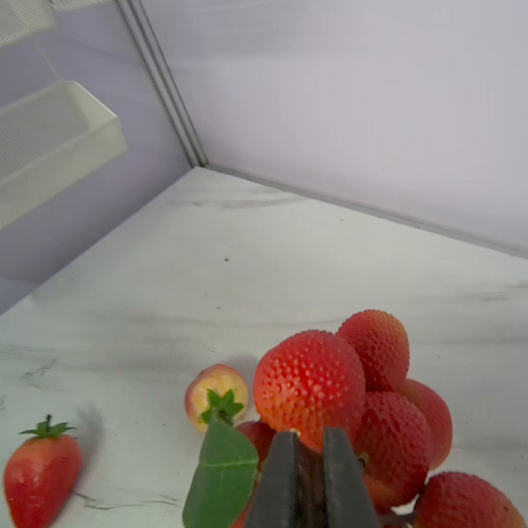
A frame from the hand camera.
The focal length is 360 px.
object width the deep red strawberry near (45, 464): 6.1 cm.
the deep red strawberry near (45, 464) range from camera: 32.3 cm.
